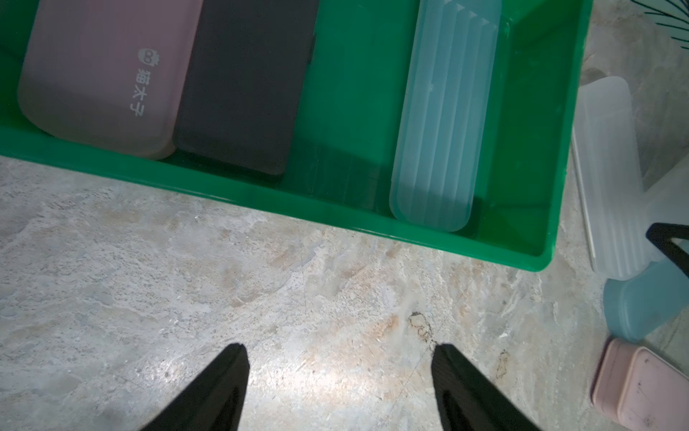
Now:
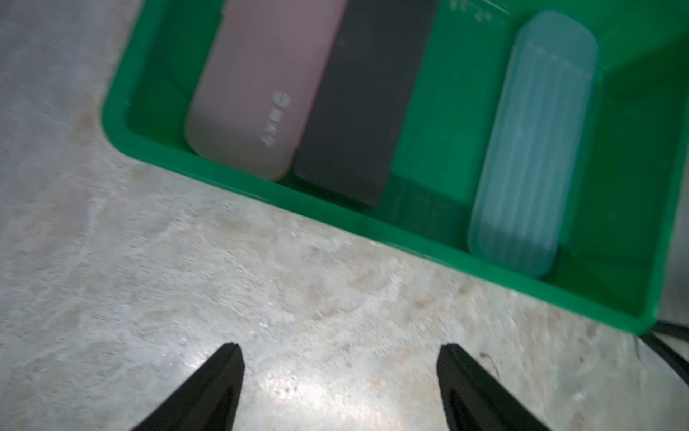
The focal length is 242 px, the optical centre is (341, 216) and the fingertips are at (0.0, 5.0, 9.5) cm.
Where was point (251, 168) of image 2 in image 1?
[120, 144]
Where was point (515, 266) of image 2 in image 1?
[436, 225]
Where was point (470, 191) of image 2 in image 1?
[390, 151]
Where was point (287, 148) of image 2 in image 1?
[166, 118]
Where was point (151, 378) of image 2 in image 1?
[35, 404]
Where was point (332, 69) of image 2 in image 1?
[208, 18]
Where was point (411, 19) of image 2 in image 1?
out of view
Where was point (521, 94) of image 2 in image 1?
[430, 47]
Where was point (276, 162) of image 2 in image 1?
[154, 136]
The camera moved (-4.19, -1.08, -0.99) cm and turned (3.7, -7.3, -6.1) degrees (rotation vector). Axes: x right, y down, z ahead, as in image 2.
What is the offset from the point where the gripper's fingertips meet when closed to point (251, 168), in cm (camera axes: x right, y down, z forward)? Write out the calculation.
Same point in image 1: (120, 144)
Lens distortion: small
Without the rotation = (120, 144) rotated by (-3.7, 7.3, 6.1) degrees = (181, 148)
Parallax in x = 181 - 251 = -70 px
Pixels from centre = 181 - 341 = -160 px
Depth = (focal length * move right - pixels from centre * move ahead) / parallax = (242 * (-4.19) - (-160) * (-0.99)) / (-70) = (-1013.98 - 158.4) / (-70) = -1172.38 / (-70) = 16.7 cm
Right of the camera = (x - centre x) * depth / focal length = (251 - 341) * 16.7 / 242 = -6.2 cm
Down from the camera = (y - centre y) * depth / focal length = (168 - 216) * 16.7 / 242 = -3.3 cm
From the fingertips = (right, down, depth) - fingertips = (-6.2, -3.3, 16.7) - (0.0, 5.0, 9.5) = (-6.2, -8.3, 7.2) cm
Would closing now pinch that exact spot? no
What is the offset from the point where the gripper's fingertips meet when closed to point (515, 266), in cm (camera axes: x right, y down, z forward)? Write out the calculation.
Same point in image 1: (436, 225)
Lens distortion: small
Without the rotation = (436, 225) rotated by (-3.7, 7.3, 6.1) degrees = (472, 254)
Parallax in x = 472 - 515 = -43 px
Pixels from centre = 472 - 341 = 131 px
Depth = (focal length * move right - pixels from centre * move ahead) / parallax = (242 * (-4.19) - 131 * (-0.99)) / (-43) = (-1013.98 - (-129.69)) / (-43) = -884.29 / (-43) = 20.6 cm
Right of the camera ≈ 15.0 cm
Down from the camera ≈ 4.0 cm
From the fingertips = (right, down, depth) - fingertips = (15.0, 4.0, 20.6) - (0.0, 5.0, 9.5) = (15.0, -1.0, 11.1) cm
Would closing now pinch that exact spot? no
